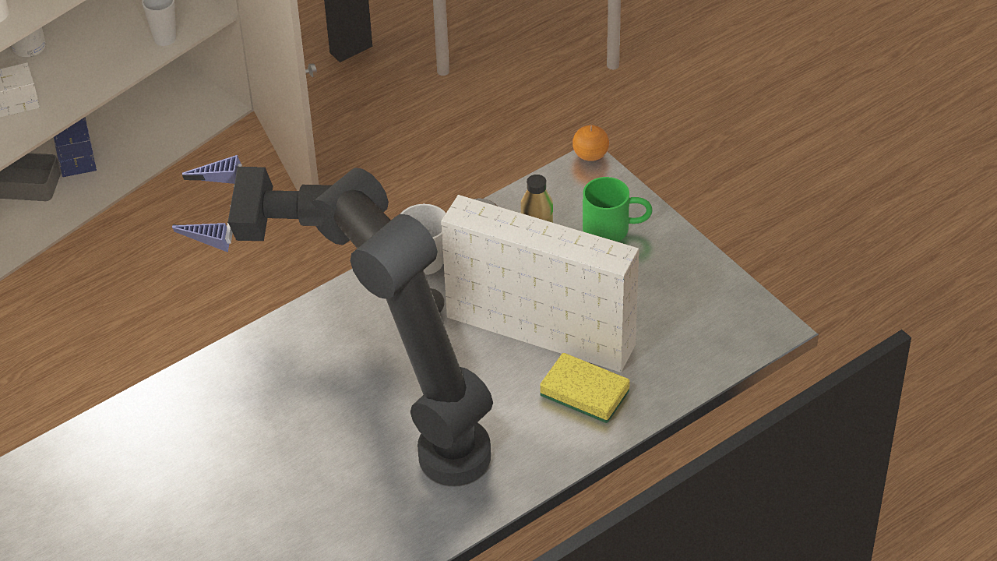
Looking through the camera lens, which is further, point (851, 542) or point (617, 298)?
point (851, 542)

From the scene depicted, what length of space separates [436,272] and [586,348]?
0.978 feet

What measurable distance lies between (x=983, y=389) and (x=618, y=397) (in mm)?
1220

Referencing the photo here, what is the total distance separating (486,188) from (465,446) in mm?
1530

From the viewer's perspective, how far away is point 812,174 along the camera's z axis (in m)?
4.446

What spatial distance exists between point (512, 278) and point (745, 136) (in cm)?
156.4

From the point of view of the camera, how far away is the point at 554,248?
3.019 meters

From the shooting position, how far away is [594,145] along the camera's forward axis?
340.8 cm

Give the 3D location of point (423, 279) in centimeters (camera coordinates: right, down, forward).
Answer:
(-10.1, -0.2, 281.6)

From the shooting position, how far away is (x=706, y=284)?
325.3cm

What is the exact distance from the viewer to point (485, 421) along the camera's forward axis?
3074mm

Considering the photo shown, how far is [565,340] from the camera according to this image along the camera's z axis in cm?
313.4

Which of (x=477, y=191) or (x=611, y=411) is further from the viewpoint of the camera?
(x=477, y=191)

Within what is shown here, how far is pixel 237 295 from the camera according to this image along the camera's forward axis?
424.4cm

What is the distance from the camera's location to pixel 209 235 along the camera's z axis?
10.122 ft

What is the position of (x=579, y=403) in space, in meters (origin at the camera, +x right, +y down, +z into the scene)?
(0.119, 0.179, 3.066)

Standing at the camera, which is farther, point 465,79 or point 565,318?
point 465,79
